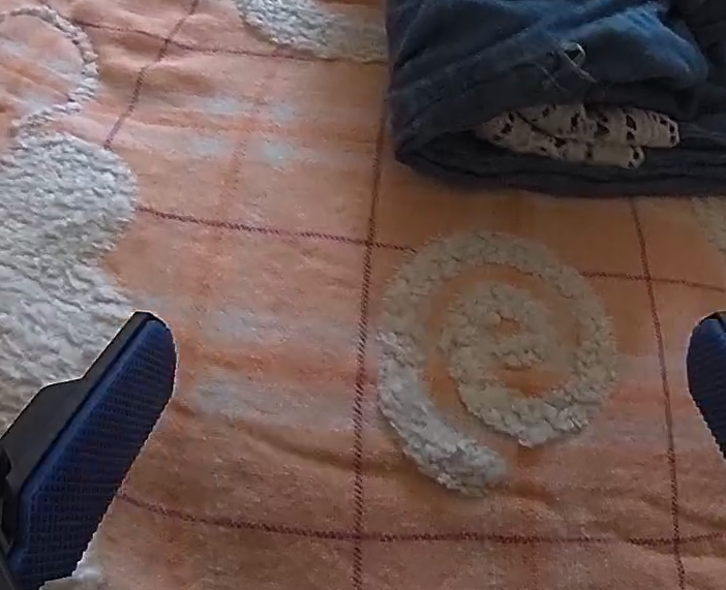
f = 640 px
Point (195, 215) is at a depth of 16.8 cm.
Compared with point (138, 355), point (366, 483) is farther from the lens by 3.7 cm.
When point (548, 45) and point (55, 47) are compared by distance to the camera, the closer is point (548, 45).
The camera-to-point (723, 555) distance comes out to 14.0 cm.
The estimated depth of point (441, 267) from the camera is 16.9 cm.
